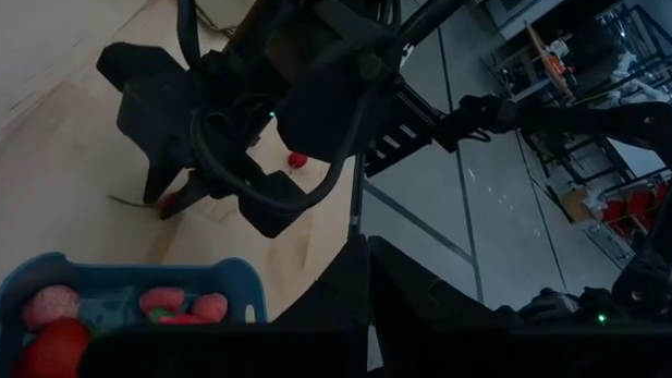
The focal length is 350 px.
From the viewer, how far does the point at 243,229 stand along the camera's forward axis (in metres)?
0.361

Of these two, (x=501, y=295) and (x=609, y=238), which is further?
(x=609, y=238)

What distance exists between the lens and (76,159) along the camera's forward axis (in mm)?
284

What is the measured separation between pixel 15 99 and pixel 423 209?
7.988 feet

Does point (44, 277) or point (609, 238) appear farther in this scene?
point (609, 238)

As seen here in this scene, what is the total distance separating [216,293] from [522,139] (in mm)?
6162

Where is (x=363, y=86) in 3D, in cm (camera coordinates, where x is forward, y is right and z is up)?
(19.0, 1.5, 5.5)

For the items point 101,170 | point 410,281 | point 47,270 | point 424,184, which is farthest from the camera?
point 424,184

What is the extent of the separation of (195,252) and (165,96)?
0.155 metres

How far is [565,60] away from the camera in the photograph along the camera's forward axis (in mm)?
5470

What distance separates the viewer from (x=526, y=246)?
3623 millimetres

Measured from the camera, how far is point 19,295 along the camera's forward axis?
201 millimetres

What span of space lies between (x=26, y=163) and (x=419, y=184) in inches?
101.27

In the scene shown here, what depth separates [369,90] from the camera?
0.632ft

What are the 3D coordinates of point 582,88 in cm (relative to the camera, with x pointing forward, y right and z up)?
(529.7, 370.9, 151.0)

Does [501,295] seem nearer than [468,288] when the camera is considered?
No

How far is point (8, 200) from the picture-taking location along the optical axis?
24.3 centimetres

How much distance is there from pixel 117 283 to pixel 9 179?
10.8cm

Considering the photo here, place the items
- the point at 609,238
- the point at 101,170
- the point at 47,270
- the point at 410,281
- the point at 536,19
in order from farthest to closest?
the point at 536,19 → the point at 609,238 → the point at 101,170 → the point at 47,270 → the point at 410,281

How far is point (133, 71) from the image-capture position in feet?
0.830

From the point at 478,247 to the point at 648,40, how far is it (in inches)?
173.39

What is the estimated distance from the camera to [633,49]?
4914 mm

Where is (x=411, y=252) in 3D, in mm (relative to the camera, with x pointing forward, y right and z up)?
(2204, 470, -396)
